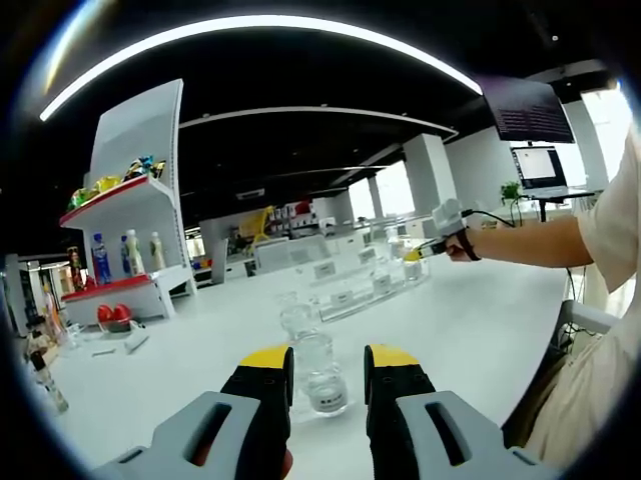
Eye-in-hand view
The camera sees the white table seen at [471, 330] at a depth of 0.25 m.
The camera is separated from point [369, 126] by 3.63 m.
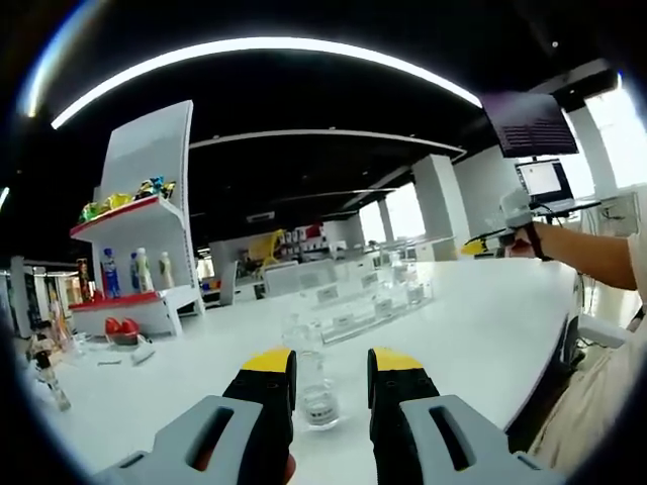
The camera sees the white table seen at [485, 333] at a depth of 0.27 m.
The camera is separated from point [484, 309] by 0.36 m.
